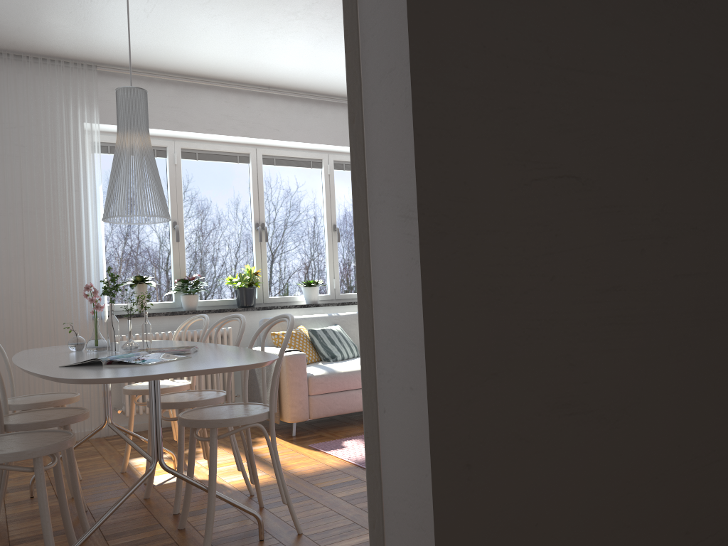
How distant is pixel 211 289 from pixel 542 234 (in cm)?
511

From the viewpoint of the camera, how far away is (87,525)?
276 centimetres

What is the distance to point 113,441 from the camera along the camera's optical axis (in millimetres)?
4667

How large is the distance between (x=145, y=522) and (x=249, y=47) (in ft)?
11.3

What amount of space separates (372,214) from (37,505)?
126 inches

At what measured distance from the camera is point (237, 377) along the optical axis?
17.9 ft

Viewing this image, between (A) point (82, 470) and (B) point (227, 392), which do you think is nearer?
(B) point (227, 392)

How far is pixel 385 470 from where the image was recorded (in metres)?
0.76

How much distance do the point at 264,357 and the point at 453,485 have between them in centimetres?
172

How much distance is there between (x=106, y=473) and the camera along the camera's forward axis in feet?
12.4

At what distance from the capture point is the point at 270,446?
2634mm

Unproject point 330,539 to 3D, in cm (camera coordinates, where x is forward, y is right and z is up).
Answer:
(256, -13, -104)

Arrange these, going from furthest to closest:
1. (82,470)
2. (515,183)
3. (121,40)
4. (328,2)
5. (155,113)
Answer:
(155,113) → (121,40) → (328,2) → (82,470) → (515,183)

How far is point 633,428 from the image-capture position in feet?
2.83

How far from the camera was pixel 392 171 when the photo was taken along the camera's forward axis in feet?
2.38

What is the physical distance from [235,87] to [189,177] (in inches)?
34.7

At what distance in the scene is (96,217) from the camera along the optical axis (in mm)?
4860

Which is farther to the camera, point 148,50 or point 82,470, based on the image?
point 148,50

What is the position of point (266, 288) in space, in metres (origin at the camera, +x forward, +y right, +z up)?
(5.87, -0.91, -0.05)

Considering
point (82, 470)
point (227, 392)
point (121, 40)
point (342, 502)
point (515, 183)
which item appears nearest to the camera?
point (515, 183)

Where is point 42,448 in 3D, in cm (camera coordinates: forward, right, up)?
(218, -111, -57)

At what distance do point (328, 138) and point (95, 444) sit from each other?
3361 millimetres

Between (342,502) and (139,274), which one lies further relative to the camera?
(139,274)
